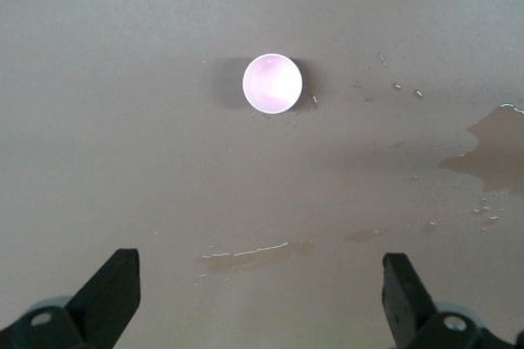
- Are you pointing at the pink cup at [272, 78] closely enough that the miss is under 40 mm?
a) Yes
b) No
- b) No
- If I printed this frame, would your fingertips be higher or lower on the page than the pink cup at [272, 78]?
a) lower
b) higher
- a) lower
